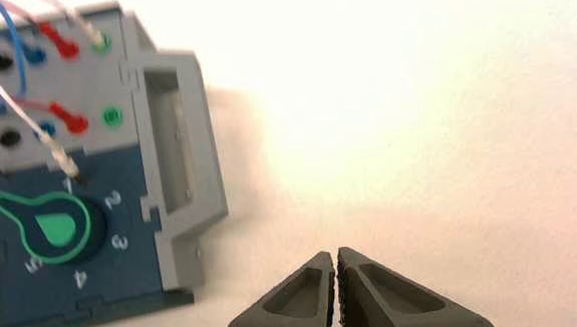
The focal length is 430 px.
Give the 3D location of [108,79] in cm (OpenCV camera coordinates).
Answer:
(-12.5, -5.8, 30.8)

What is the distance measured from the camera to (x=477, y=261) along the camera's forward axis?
0.343 m

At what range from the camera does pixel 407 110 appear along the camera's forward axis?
0.382 meters

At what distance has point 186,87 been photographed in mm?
304

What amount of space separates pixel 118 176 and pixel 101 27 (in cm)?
11.3

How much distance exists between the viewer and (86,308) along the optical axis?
0.870 ft

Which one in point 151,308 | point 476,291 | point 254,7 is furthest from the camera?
point 254,7

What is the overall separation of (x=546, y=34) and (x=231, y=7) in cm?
30.0

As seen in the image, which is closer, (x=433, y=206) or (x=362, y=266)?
(x=362, y=266)

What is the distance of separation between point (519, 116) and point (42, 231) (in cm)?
38.2

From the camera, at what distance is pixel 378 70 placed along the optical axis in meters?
0.394

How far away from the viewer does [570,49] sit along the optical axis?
15.40 inches

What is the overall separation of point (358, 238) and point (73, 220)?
21.1 centimetres

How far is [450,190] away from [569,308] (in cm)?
13.5

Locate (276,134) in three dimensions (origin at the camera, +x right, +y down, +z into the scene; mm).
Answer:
(-10, -25, 381)

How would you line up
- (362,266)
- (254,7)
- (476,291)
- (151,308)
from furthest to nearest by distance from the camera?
(254,7) > (476,291) > (151,308) > (362,266)

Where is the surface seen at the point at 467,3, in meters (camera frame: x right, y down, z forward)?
(0.172, -0.154, 0.409)

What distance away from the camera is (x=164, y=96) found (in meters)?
0.328

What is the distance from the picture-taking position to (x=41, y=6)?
1.399 feet

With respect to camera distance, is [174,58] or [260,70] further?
[260,70]

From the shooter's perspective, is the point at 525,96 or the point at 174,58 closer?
the point at 174,58

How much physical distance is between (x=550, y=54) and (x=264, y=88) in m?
0.269

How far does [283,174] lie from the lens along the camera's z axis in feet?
1.218
